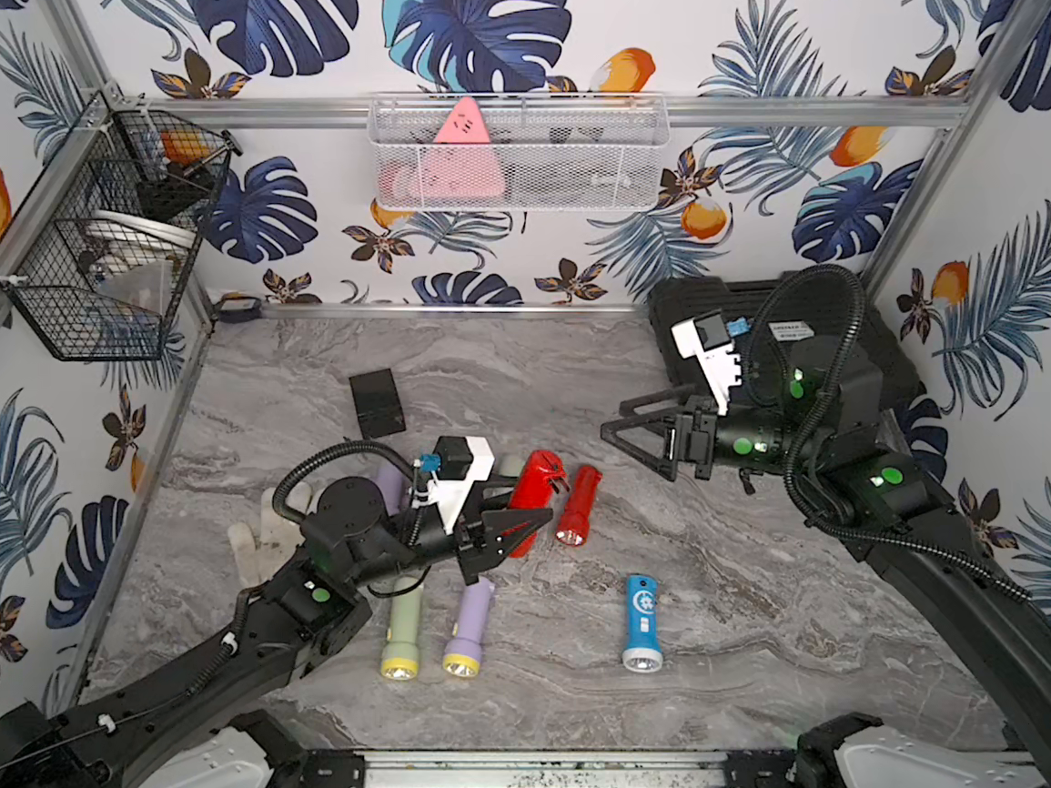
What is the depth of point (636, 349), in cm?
118.8
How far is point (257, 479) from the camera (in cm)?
101.8
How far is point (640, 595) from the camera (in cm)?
88.0
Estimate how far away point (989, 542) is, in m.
0.929
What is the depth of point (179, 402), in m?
1.167
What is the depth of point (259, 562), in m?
0.929
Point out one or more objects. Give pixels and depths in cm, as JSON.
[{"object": "black tape roll", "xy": [236, 306], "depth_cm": 124.0}, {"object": "blue flashlight", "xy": [642, 653], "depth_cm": 82.0}, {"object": "small black box", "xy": [376, 395], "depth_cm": 107.4}]
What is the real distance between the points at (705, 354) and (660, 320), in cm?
56.0
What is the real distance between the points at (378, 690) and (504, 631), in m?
0.171
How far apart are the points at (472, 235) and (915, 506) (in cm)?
81.6
